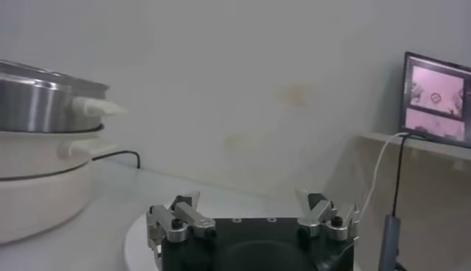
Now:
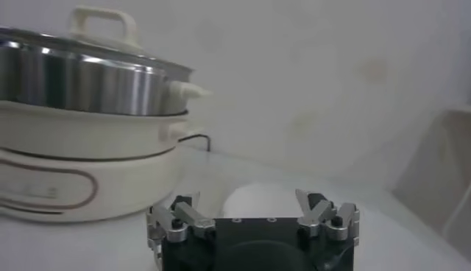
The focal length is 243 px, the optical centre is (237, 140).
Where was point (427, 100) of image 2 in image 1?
[341, 126]
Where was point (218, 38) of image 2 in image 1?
[154, 55]
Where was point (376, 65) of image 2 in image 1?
[300, 93]
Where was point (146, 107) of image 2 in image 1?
[47, 123]
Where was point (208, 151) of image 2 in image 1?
[138, 168]
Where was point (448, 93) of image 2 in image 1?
[357, 120]
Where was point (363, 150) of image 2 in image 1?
[289, 169]
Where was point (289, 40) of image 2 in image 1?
[223, 63]
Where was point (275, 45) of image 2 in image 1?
[210, 67]
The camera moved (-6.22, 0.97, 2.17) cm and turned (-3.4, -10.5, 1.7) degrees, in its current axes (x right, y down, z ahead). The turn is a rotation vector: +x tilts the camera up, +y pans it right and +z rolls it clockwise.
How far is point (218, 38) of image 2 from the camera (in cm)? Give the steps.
In image 1: (154, 55)
Lens distortion: small
Corrected for the turn = (154, 55) rotated by (3.4, 10.5, -1.7) degrees = (197, 45)
Disparity in x = 197 − 218 = -21 px
Pixels from centre = 197 − 237 = -40 px
Depth = (focal length × move right − pixels from centre × move ahead) / disparity = (243 × (-6.22) − (-40) × 2.17) / (-21) = (-1511.46 − (-86.8)) / (-21) = -1424.66 / (-21) = 67.8 cm
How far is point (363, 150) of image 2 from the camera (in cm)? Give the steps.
In image 1: (289, 169)
Lens distortion: small
Corrected for the turn = (289, 169) rotated by (3.4, 10.5, -1.7) degrees = (338, 153)
Disparity in x = 338 − 363 = -25 px
Pixels from centre = 338 − 237 = 101 px
Depth = (focal length × move right − pixels from centre × move ahead) / disparity = (243 × (-6.22) − 101 × 2.17) / (-25) = (-1511.46 − 219.17) / (-25) = -1730.63 / (-25) = 69.2 cm
